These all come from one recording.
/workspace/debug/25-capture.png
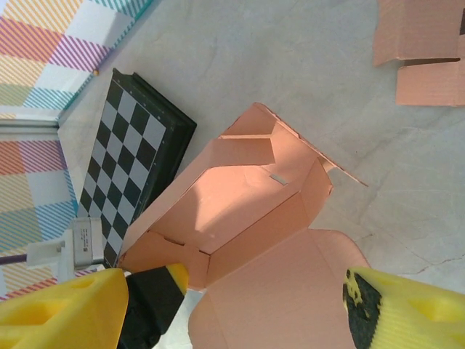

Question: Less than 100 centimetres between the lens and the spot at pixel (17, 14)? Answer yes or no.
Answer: yes

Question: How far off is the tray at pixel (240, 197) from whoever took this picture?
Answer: about 26.9 centimetres

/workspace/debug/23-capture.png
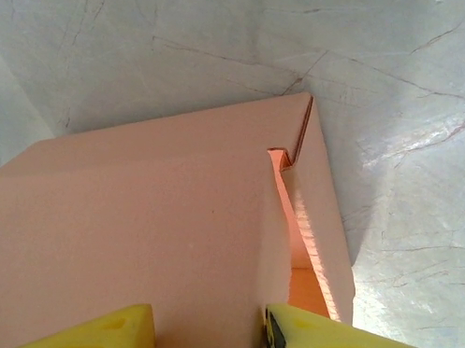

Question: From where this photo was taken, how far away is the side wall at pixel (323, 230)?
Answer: about 14.1 centimetres

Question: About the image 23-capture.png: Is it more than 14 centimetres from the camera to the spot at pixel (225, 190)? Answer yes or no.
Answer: no

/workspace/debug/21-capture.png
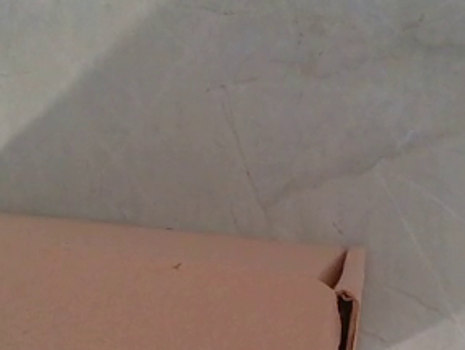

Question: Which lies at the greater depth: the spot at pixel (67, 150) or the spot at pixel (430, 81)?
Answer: the spot at pixel (67, 150)

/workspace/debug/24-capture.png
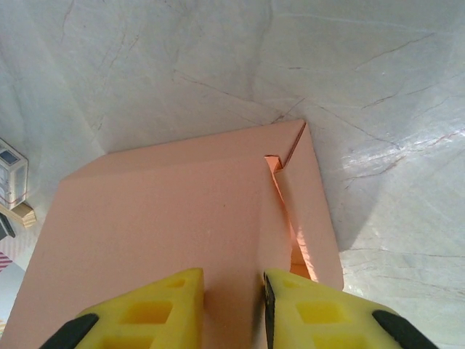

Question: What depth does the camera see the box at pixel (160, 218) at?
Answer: about 12.2 centimetres

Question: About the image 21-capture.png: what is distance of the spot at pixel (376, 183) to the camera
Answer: about 20.3 centimetres

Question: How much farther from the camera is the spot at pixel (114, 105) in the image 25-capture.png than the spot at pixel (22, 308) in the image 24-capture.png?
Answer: 34.6 centimetres

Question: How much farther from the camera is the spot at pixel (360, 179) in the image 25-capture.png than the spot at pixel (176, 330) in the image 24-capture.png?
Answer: 24.3 centimetres

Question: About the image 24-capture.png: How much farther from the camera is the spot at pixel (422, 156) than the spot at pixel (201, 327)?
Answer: about 3.6 centimetres

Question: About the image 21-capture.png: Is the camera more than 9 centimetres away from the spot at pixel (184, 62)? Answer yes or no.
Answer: yes

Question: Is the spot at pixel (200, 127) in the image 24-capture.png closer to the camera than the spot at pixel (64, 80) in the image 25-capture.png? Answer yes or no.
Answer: yes

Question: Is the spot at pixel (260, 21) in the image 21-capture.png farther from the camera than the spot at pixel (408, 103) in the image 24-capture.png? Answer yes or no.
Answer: yes

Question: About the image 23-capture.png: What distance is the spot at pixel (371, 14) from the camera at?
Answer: about 11.3 centimetres

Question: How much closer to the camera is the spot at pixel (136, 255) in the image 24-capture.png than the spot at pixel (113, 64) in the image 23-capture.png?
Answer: 3.8 centimetres

